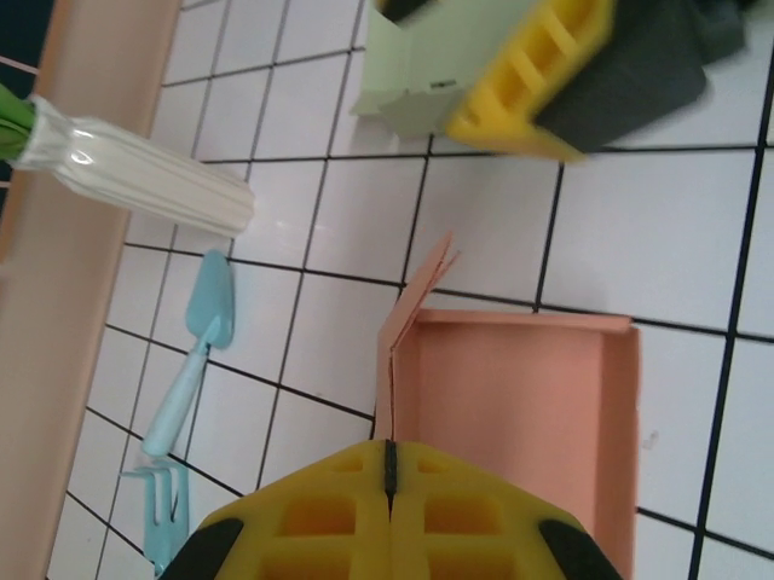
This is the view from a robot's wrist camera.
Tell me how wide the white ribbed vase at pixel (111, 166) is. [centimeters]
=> Approximately 5.5 cm.
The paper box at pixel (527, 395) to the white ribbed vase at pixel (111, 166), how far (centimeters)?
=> Approximately 32.7 cm.
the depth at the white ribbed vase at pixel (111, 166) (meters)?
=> Approximately 0.343 m.
